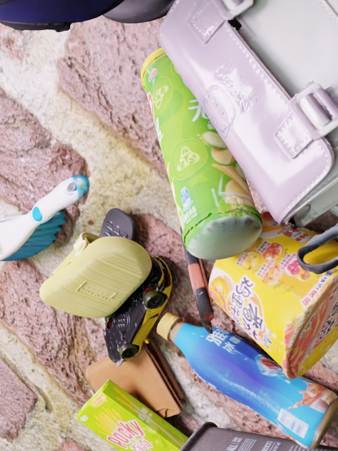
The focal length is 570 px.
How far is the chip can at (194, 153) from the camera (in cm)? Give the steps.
Opposite edges: (159, 48), (229, 257)
Physical size across the view ≈ 20.8 cm
Size in pixels = √((229 - 159)² + (257 - 48)²) = 220 px
Distance from the camera = focal length × physical size / size in pixels = 570 × 20.8 / 220 = 53.9 cm
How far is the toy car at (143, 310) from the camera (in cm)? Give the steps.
Opposite edges: (171, 270), (108, 355)
Physical size across the view ≈ 13.3 cm
Size in pixels = √((171 - 108)² + (355 - 270)²) = 106 px
Distance from the camera = focal length × physical size / size in pixels = 570 × 13.3 / 106 = 71.5 cm
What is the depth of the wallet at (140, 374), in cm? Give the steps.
Opposite edges: (143, 345), (176, 415)
Physical size across the view ≈ 10.3 cm
Size in pixels = √((176 - 143)² + (415 - 345)²) = 77 px
Distance from the camera = focal length × physical size / size in pixels = 570 × 10.3 / 77 = 76.2 cm
